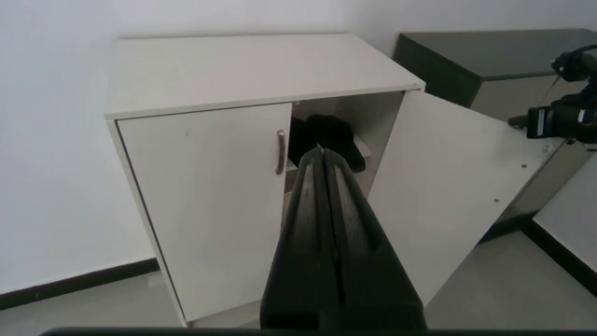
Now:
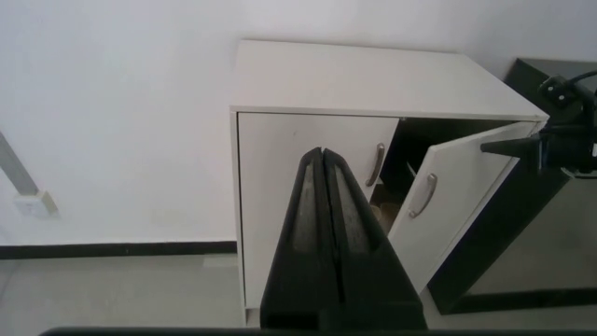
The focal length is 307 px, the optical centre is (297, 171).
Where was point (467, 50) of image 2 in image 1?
[356, 30]
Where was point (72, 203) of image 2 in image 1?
out of view
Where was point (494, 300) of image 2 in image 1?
hidden
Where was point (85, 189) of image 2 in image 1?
out of view
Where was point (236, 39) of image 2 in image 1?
[115, 41]
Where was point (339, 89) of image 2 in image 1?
[229, 81]
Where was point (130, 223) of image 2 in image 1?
[35, 264]
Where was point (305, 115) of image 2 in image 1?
[194, 112]
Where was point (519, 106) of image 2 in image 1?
[401, 77]
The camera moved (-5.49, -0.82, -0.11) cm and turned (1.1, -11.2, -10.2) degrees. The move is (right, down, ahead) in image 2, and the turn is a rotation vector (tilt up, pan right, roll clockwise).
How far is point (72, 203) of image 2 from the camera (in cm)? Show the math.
In image 1: out of view, so can't triangulate
Depth by eye ≈ 92.1 cm
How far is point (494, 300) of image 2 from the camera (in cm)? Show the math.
In image 1: hidden, so can't triangulate
Depth by eye ≈ 106.8 cm
